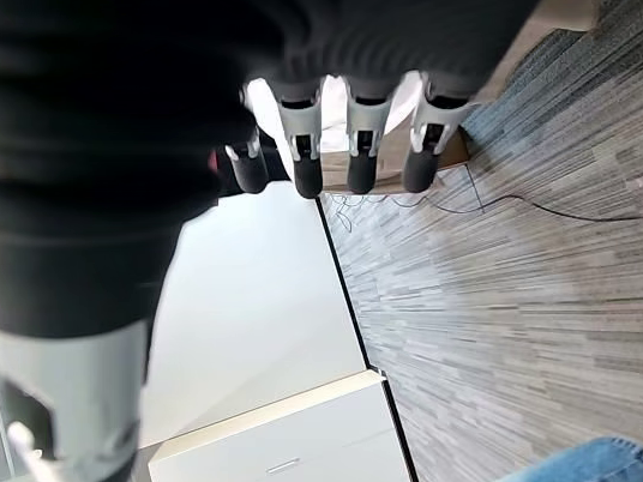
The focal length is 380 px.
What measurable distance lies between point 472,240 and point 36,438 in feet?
4.400

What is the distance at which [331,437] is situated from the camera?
2165 millimetres

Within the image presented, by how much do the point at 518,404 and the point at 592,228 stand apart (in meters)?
0.688

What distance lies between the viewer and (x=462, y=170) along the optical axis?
1251 mm

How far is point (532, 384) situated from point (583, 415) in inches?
6.86

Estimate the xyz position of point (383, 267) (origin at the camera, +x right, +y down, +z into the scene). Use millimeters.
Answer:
(341, 151, 2111)

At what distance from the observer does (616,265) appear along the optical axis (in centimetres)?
83.6

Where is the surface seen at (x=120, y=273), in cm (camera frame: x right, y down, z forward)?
(-3.8, 0.6, 6.9)

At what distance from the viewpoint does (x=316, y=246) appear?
9.586 feet

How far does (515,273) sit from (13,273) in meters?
1.238

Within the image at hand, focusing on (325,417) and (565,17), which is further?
(325,417)

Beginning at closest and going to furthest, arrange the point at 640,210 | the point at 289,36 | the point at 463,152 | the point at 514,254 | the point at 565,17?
the point at 289,36 < the point at 565,17 < the point at 640,210 < the point at 514,254 < the point at 463,152

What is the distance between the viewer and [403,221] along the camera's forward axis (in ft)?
5.680

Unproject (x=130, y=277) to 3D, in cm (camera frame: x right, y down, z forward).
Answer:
(-3.7, 0.7, 7.1)

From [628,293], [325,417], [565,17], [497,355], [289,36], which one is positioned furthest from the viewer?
[325,417]

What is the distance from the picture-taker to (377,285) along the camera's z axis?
2293mm

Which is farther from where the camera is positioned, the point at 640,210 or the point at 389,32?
the point at 640,210

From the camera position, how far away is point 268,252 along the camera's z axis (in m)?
2.836

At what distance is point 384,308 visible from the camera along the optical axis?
7.440 ft

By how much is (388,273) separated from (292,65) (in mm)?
2034

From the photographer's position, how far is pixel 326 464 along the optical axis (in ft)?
6.971

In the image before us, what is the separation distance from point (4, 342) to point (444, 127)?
0.438 feet

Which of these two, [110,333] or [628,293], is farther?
[628,293]
